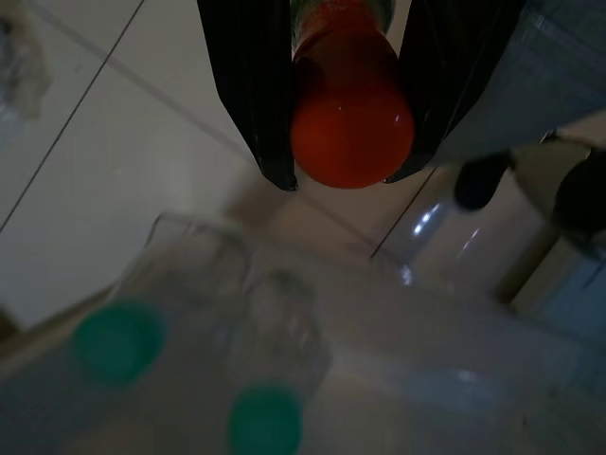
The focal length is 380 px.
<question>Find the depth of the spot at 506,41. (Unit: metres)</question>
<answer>0.065 metres</answer>
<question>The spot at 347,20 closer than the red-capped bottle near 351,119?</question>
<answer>Nope</answer>
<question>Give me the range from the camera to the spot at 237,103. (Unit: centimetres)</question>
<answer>7.2 centimetres</answer>
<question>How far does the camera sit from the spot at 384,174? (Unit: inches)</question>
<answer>3.1 inches</answer>
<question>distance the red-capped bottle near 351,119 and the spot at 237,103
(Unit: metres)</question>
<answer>0.022 metres</answer>
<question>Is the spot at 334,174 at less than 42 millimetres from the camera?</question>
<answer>Nope</answer>
